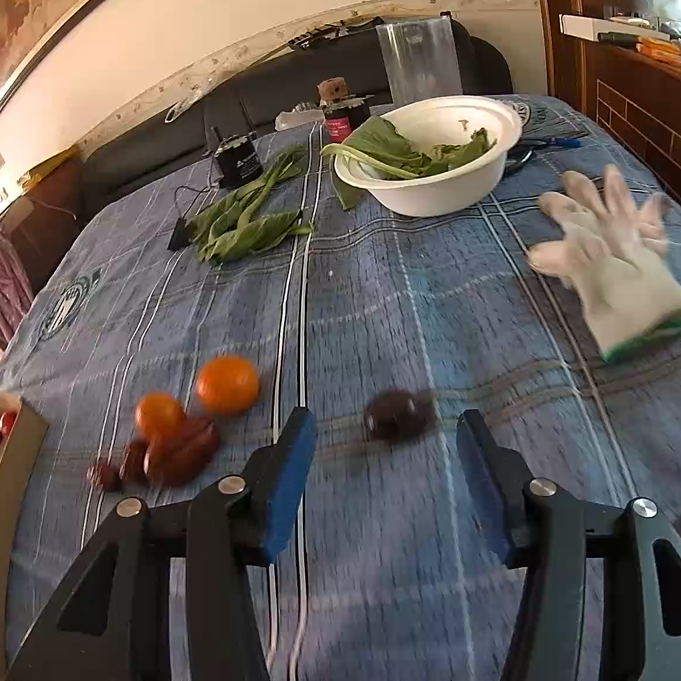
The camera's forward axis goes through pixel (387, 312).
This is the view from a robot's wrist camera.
(1) Please state where the white glove is relative to the camera as three numbers (x, y, z) in meters, using axes x right, y down, z forward.
Solution: (0.133, -0.042, 0.177)
